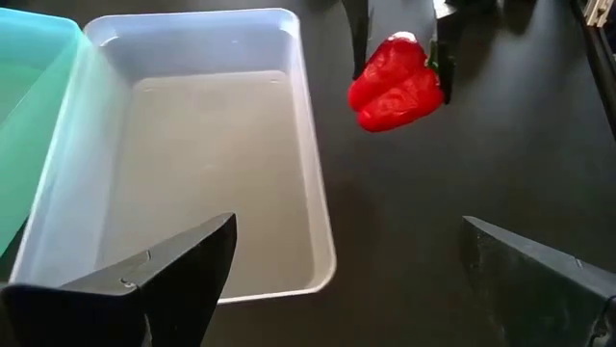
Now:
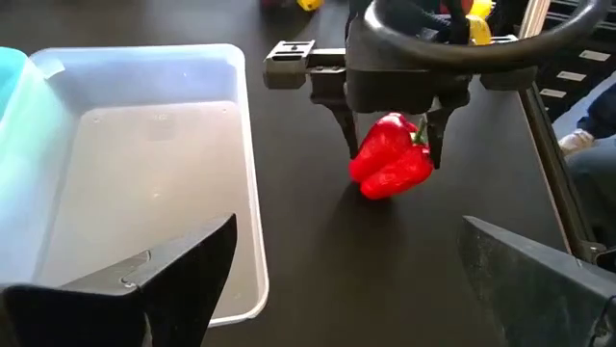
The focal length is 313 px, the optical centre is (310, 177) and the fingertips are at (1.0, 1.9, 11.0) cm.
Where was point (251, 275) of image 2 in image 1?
[311, 249]
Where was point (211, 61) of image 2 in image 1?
[263, 27]
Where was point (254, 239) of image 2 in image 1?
[310, 212]
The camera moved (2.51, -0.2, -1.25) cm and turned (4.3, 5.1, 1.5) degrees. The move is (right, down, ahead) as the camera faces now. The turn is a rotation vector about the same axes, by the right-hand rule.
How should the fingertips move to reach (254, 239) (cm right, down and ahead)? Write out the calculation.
Match in image 1: (310, 212)
Lens distortion: small
Without the rotation = (310, 212) rotated by (-4.3, -5.1, -1.5) degrees = (283, 237)
Shift in x = 283 - 254 = 29 px
Pixels from centre = 283 - 310 = -27 px
Depth = (focal length * move right - pixels from centre * move ahead) / shift = (313 * 2.51 - (-27) * (-1.25)) / 29 = (785.63 - 33.75) / 29 = 751.88 / 29 = 25.9 cm
Right of the camera = (x - centre x) * depth / focal length = (254 - 310) * 25.9 / 313 = -4.6 cm
Down from the camera = (y - centre y) * depth / focal length = (239 - 177) * 25.9 / 313 = 5.1 cm
Offset = (right, down, depth) - fingertips = (-4.6, 5.1, 25.9) - (1.0, 1.9, 11.0) = (-5.6, 3.2, 14.9) cm
Is that point where the fingertips would close? no
